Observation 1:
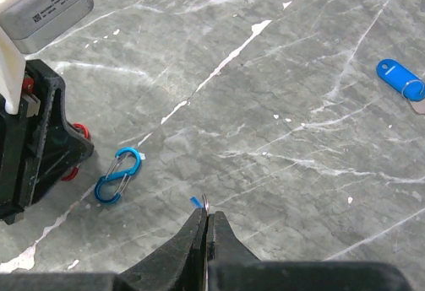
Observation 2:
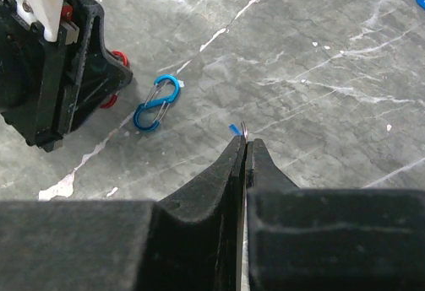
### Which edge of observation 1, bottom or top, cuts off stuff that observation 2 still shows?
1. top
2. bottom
2. bottom

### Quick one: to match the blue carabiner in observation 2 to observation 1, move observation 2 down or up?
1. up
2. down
2. down

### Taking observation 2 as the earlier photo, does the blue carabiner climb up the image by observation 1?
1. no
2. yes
1. no

